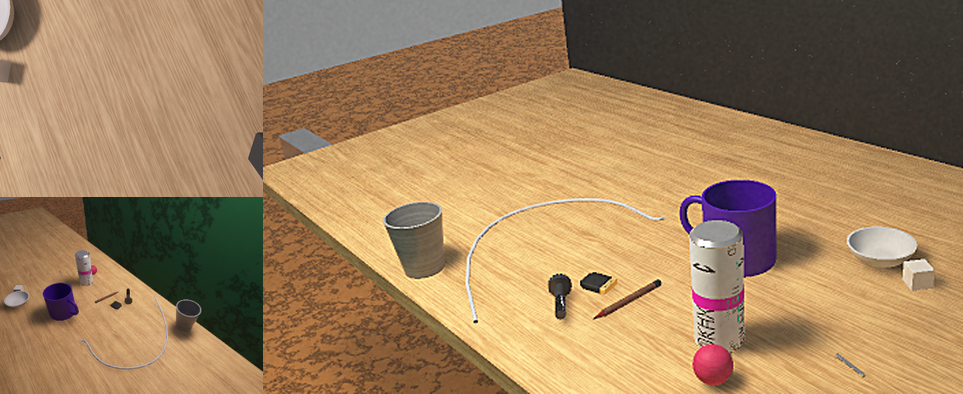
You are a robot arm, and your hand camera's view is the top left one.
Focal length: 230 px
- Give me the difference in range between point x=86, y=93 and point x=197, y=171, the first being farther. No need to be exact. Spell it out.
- Three centimetres.
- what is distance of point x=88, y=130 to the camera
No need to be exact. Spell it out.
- Twenty-four centimetres.
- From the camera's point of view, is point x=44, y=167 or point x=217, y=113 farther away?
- Point x=44, y=167.
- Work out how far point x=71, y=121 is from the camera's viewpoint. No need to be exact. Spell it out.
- Twenty-five centimetres.
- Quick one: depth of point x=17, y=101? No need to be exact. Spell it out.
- Twenty-seven centimetres.
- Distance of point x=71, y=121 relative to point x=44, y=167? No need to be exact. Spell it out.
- Six centimetres.
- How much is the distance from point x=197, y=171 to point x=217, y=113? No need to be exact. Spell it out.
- Six centimetres.
